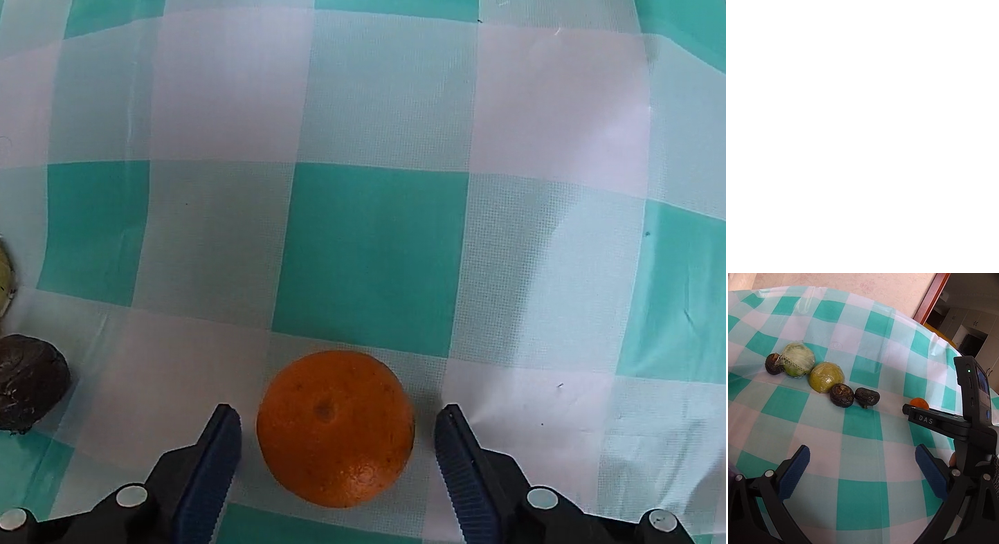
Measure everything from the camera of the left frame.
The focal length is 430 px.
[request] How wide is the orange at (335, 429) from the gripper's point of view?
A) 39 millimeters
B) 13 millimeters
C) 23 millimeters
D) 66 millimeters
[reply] A
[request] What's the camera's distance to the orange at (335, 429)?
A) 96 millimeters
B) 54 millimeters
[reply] A
